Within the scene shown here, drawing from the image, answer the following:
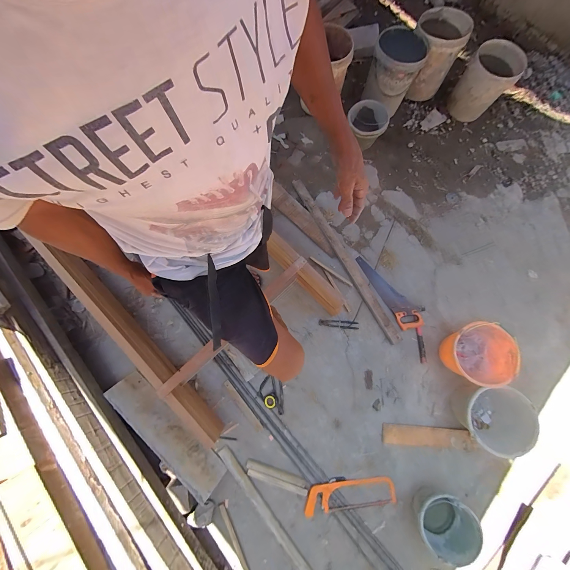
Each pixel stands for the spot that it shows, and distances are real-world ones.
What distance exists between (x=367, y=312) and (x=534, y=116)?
5.710 feet

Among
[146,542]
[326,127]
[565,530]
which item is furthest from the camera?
[565,530]

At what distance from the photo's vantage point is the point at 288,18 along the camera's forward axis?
0.224m

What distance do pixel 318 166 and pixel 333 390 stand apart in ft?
4.349

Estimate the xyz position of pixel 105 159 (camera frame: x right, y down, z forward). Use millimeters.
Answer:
(-141, -99, 195)

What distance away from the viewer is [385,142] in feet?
5.385

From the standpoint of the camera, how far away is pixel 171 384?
1.030m

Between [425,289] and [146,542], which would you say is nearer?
[146,542]

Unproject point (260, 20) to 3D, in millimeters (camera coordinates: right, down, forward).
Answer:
(-20, -217, 203)

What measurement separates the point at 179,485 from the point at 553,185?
8.668ft

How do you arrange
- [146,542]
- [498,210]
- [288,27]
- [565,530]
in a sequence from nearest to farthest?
[288,27], [146,542], [565,530], [498,210]

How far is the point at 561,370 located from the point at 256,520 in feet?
5.598

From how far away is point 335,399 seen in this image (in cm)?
125.6

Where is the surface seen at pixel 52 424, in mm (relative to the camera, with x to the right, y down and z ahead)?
(-882, 528, 940)

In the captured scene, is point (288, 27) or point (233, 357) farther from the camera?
point (233, 357)

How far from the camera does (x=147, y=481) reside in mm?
1028

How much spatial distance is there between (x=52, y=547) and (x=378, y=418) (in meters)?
1.276

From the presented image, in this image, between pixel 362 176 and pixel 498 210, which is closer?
pixel 362 176

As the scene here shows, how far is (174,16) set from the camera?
0.156 m

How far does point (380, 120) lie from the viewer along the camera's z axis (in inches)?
59.15

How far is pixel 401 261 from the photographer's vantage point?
144.6cm

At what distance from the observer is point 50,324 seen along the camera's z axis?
3.847 feet

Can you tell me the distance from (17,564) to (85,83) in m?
1.308
